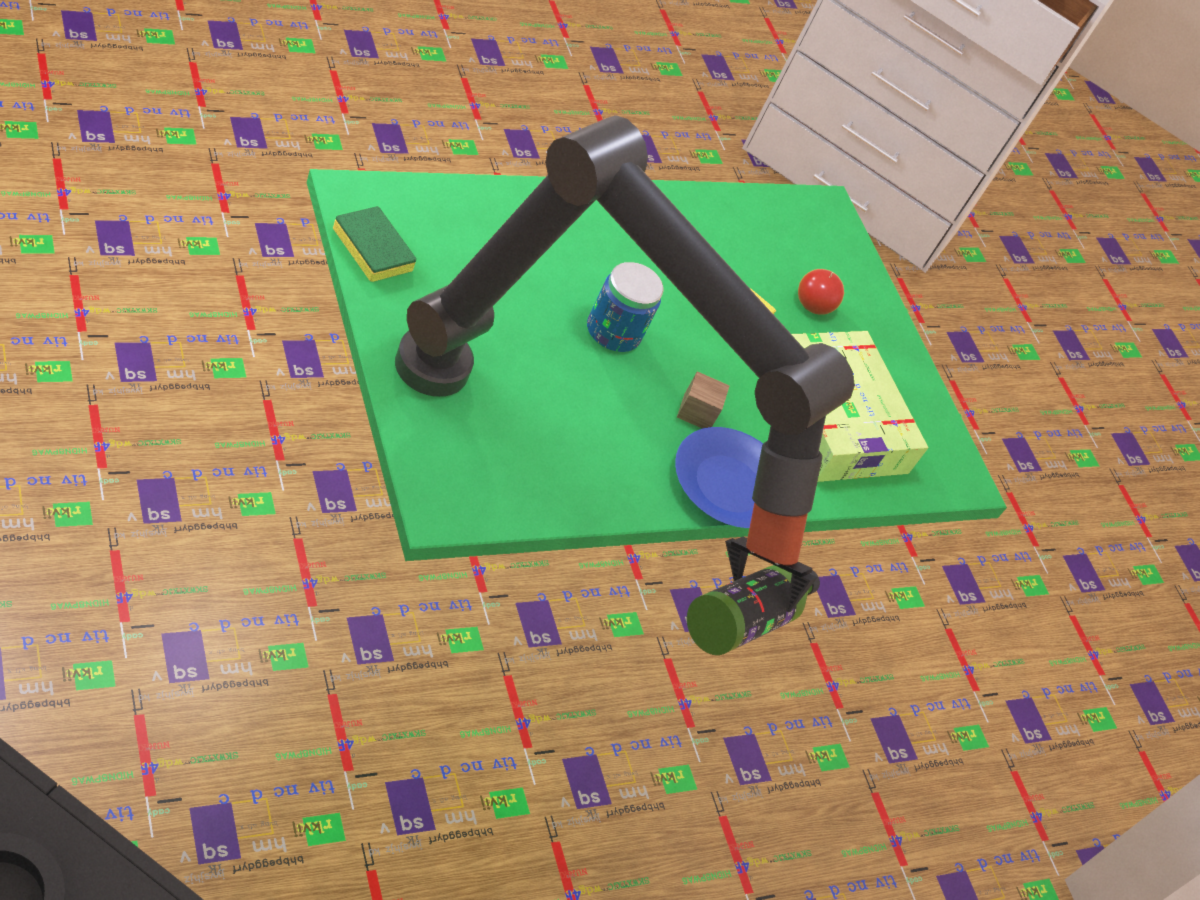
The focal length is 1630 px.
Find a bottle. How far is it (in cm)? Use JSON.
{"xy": [743, 610], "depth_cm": 176.7}
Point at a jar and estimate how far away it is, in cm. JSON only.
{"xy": [625, 307], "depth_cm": 215.9}
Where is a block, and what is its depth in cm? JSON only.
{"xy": [703, 401], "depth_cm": 215.3}
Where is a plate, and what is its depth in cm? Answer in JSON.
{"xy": [720, 472], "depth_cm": 214.6}
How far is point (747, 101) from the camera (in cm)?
416.0
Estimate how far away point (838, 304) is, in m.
2.380
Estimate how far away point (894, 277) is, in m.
3.911
